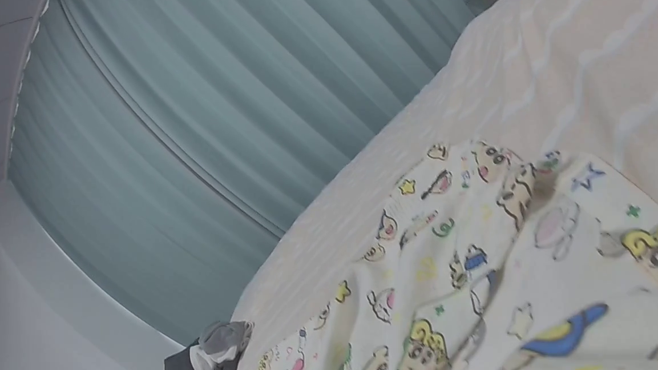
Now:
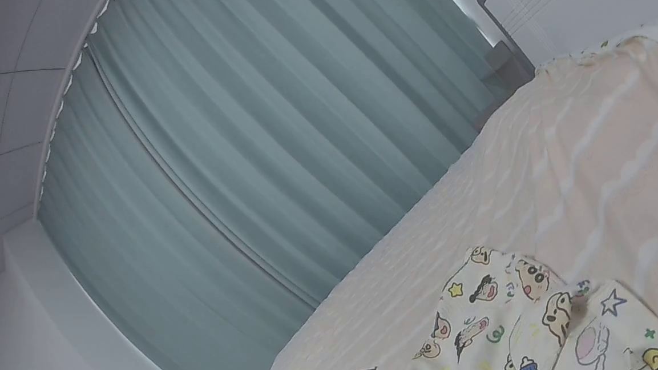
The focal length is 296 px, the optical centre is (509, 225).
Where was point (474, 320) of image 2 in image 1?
[422, 215]
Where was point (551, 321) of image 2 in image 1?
[507, 199]
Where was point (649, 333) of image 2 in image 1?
[632, 211]
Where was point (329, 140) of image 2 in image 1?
[297, 59]
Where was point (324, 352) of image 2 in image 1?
[283, 275]
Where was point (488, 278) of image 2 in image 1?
[444, 173]
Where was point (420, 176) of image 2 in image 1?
[398, 103]
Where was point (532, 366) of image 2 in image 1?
[480, 256]
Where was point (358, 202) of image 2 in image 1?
[327, 126]
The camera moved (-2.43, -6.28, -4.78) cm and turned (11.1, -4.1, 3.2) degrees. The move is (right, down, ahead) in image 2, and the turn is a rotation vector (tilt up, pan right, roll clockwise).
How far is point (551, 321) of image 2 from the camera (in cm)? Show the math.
Match in image 1: (507, 199)
Lens distortion: small
Without the rotation = (507, 199) rotated by (-11.1, 4.1, -3.2) degrees = (528, 256)
Parallax in y = 256 − 321 = -65 px
Pixels from centre = 256 − 225 = 31 px
Depth = (focal length × move down − pixels from centre × move ahead) / parallax = (296 × (-6.28) − 31 × (-4.78)) / (-65) = (-1858.88 − (-148.18)) / (-65) = -1710.7 / (-65) = 26.3 cm
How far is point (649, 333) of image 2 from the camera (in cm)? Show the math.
Match in image 1: (632, 211)
Lens distortion: too large to triangulate
Depth by eye ≈ 19.6 cm
